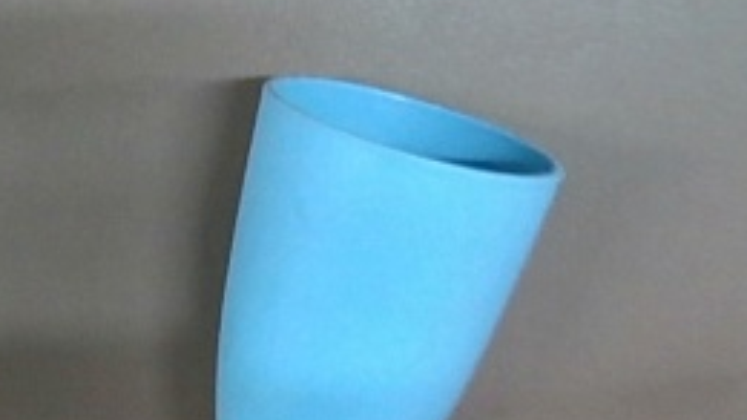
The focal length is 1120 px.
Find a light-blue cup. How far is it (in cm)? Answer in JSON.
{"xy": [395, 208], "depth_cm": 25.9}
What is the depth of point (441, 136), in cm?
30.8
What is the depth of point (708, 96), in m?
0.312
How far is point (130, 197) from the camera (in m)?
0.322
